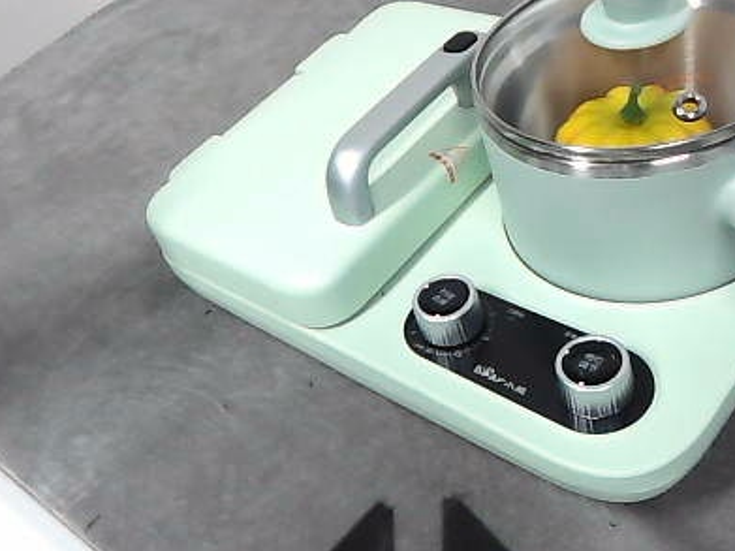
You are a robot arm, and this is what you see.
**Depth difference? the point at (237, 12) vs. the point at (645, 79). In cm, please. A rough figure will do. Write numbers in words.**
Forty-seven centimetres

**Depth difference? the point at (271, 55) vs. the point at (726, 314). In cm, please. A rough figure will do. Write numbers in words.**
Forty centimetres

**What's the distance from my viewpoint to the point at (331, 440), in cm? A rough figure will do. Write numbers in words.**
Forty-seven centimetres

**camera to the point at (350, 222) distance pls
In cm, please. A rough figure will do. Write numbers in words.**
Forty-five centimetres

